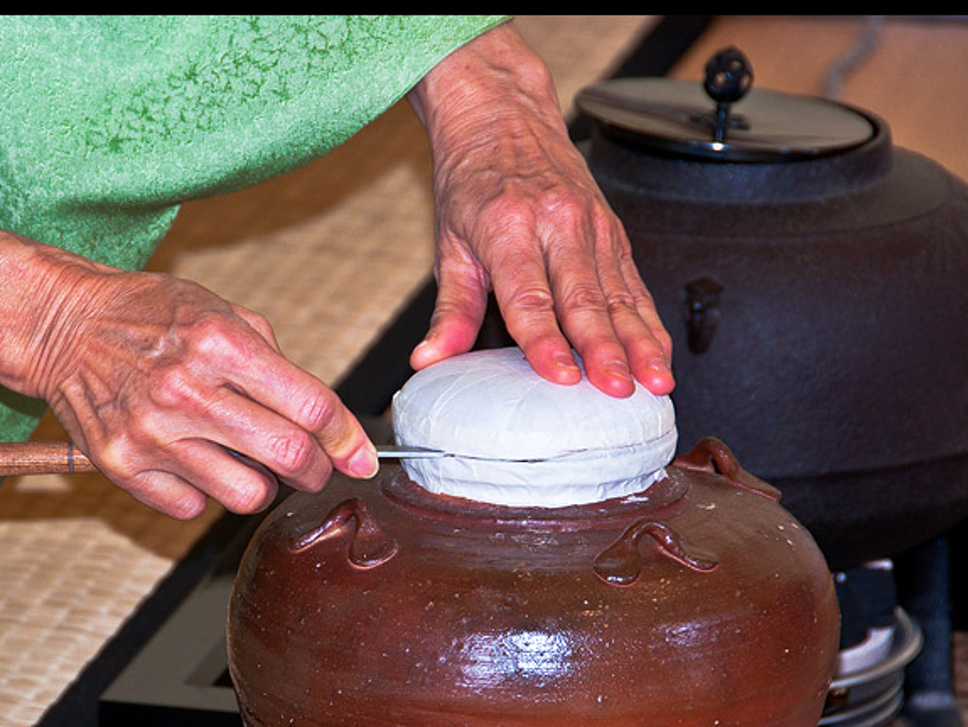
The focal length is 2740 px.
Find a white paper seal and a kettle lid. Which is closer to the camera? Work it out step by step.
White paper seal: at (530, 432), depth ≈ 117.6 cm
Kettle lid: at (724, 115), depth ≈ 154.5 cm
Depths: 117.6 < 154.5
Answer: white paper seal
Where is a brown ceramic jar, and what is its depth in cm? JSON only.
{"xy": [537, 668], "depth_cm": 114.6}
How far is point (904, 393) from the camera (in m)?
1.502
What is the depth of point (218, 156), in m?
1.399
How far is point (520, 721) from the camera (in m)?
1.148
